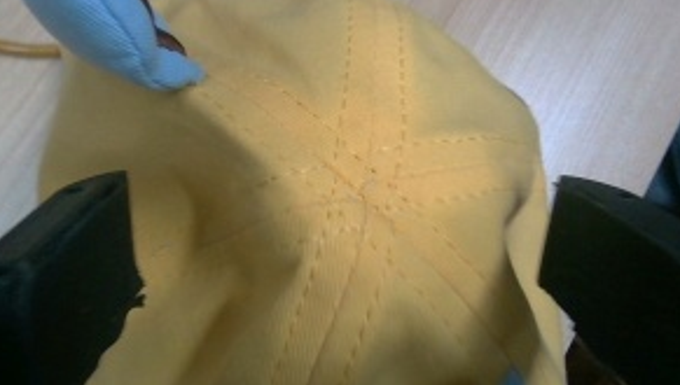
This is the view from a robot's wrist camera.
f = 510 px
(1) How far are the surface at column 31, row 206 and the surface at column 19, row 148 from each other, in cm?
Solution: around 2.6 centimetres
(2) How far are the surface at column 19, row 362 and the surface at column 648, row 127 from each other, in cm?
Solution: around 26.5 centimetres
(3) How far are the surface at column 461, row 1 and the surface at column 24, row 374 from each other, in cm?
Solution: around 23.2 centimetres
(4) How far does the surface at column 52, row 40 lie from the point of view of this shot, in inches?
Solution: around 8.3 inches
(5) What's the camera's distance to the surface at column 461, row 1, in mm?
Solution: around 241 millimetres
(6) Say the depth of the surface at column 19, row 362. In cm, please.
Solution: around 6.1 centimetres
